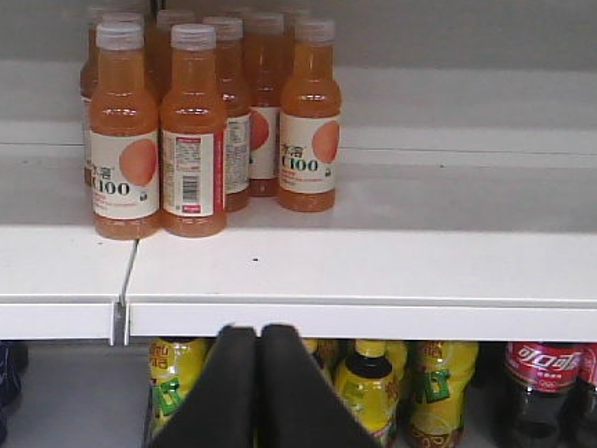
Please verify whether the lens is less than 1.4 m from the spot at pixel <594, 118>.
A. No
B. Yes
B
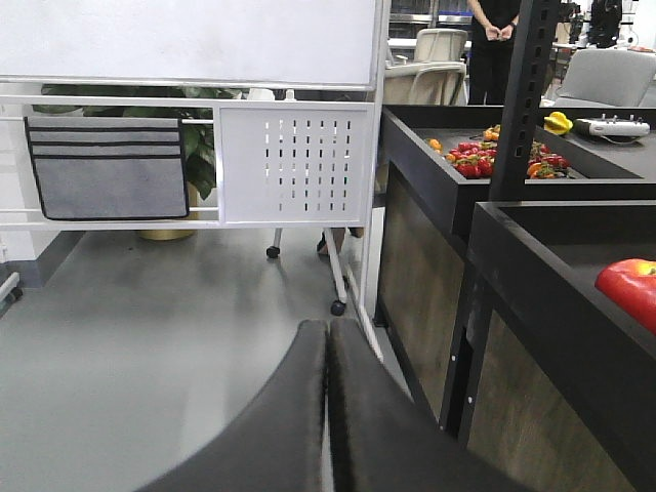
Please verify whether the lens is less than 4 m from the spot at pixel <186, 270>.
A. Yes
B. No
A
